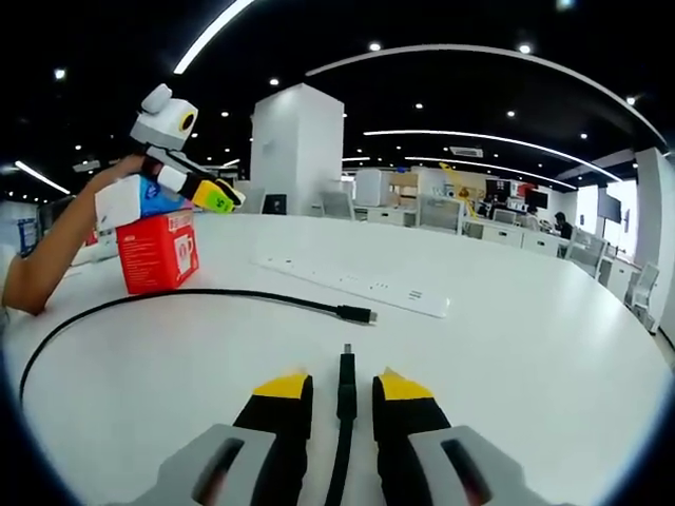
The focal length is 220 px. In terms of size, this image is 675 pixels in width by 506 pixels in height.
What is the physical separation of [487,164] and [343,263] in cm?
643.7

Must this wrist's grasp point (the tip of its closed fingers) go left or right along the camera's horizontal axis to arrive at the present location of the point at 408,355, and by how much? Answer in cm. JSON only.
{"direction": "right", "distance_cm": 3.8}

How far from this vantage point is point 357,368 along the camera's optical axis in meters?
0.135

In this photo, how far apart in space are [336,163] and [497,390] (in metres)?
3.189

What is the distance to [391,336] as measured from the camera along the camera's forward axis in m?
0.170

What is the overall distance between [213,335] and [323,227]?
23.30 inches

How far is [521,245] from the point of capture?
1511 millimetres

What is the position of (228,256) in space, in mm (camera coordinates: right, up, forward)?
(-203, 17, 371)

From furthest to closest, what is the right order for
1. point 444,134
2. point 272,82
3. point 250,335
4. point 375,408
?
point 444,134
point 272,82
point 250,335
point 375,408

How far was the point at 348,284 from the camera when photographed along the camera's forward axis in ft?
0.890

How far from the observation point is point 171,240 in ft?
0.715

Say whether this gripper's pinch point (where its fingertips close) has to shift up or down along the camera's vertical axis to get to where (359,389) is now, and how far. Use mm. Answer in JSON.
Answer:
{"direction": "down", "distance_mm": 17}

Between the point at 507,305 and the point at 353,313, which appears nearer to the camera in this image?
the point at 353,313

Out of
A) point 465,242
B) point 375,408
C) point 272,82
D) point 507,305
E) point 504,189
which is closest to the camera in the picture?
point 375,408

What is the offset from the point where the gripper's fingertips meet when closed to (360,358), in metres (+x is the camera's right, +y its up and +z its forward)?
(0.003, -0.009, 0.016)

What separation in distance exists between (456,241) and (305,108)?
2.747 meters

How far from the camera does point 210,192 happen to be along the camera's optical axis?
204mm

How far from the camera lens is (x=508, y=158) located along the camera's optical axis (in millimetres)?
4249

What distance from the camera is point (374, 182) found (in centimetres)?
213.6

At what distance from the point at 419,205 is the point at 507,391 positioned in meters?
2.023

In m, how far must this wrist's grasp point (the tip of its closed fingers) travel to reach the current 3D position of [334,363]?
0.021

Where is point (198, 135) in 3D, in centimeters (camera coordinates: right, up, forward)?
(-315.3, 293.2, 361.3)

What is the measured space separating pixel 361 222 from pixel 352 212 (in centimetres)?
149.6

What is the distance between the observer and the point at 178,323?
0.532 ft

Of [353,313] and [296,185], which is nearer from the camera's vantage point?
[353,313]

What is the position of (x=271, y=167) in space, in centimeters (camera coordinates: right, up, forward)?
(-91.6, 133.5, 269.0)

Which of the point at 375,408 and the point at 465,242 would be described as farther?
the point at 465,242
